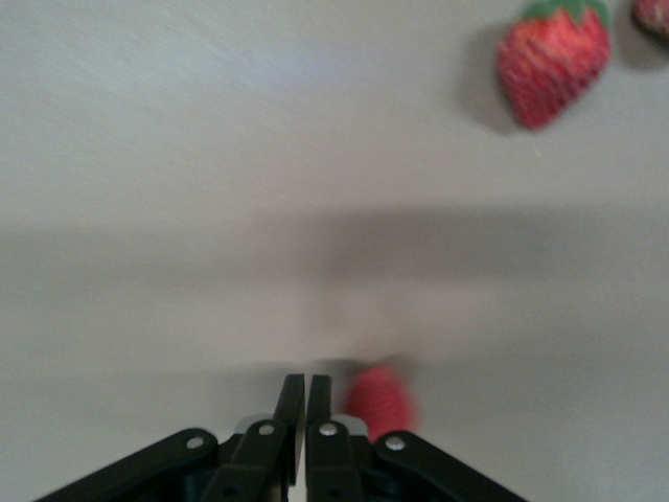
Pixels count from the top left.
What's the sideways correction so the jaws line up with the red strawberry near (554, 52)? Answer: right by 3.0 in
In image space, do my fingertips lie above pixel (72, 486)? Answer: yes
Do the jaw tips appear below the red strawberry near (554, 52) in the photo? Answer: yes
